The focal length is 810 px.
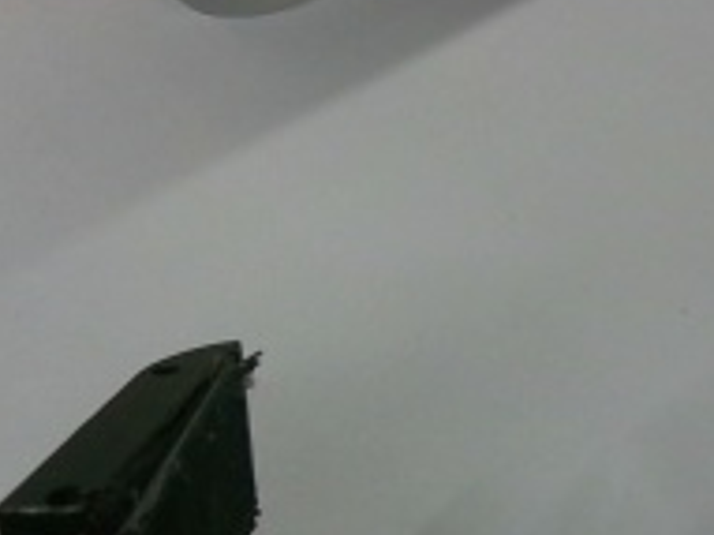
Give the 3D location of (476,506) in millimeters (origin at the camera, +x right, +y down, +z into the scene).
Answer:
(20, 39, 130)

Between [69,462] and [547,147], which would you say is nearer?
[69,462]

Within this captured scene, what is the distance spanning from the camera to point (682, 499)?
12.6 centimetres

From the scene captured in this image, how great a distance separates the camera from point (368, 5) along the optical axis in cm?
24.1

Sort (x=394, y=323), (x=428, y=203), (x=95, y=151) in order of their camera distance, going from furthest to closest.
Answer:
(x=95, y=151) → (x=428, y=203) → (x=394, y=323)

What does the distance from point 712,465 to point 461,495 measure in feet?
0.142

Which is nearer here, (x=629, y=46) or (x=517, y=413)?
(x=517, y=413)

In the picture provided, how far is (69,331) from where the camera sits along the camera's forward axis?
168 millimetres

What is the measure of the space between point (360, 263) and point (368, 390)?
3.2cm

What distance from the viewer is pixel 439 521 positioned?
0.130 meters

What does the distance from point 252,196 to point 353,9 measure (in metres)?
0.080

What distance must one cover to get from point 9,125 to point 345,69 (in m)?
0.084

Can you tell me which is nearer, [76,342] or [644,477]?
[644,477]

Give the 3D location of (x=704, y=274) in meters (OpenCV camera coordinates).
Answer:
(0.071, 0.001, 0.158)

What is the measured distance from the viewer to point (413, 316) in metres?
0.160

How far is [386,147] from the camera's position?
0.645 feet

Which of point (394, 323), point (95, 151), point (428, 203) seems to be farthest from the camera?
point (95, 151)

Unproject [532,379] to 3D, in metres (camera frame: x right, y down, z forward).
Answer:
(0.033, 0.021, 0.146)

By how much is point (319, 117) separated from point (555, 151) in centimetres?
5.9

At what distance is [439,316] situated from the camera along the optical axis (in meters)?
0.159

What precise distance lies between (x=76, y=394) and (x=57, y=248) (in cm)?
4.1

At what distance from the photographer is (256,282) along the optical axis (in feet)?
0.561

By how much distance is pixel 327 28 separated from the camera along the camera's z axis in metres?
0.235
